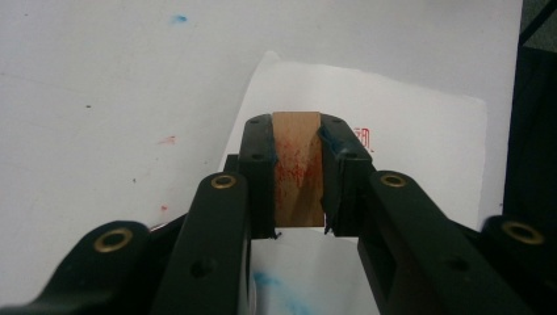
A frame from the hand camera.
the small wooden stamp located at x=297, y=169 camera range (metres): 0.102
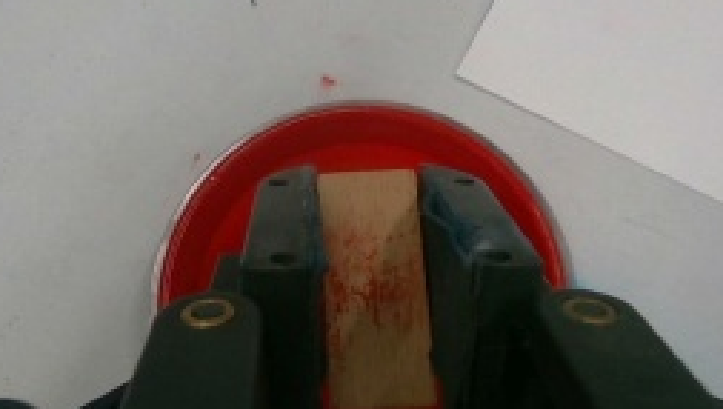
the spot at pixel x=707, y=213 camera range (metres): 0.135
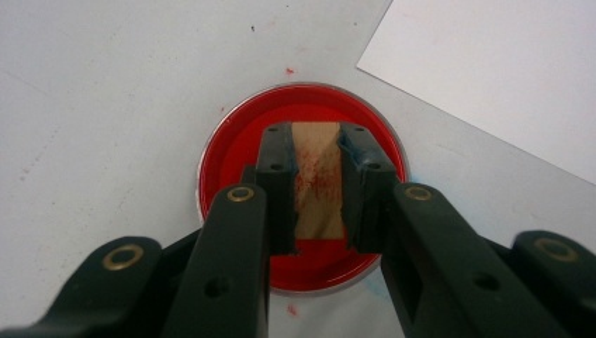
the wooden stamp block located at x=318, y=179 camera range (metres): 0.103
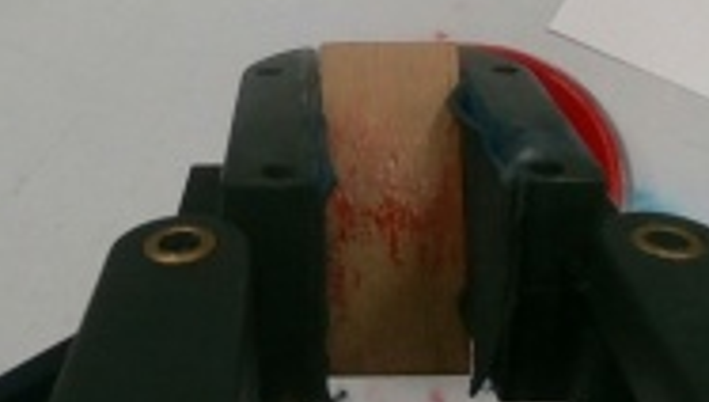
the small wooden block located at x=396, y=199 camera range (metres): 0.102
